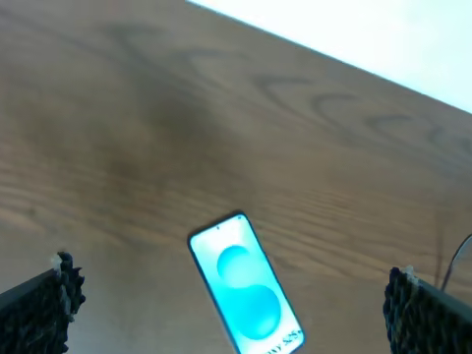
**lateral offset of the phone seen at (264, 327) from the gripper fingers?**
Right by 3.1 cm.

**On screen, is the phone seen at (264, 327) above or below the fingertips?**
Below.

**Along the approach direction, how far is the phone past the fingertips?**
About 15.9 cm.

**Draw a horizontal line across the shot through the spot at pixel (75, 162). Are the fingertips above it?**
No.

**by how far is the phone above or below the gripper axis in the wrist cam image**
Down by 21.6 cm.

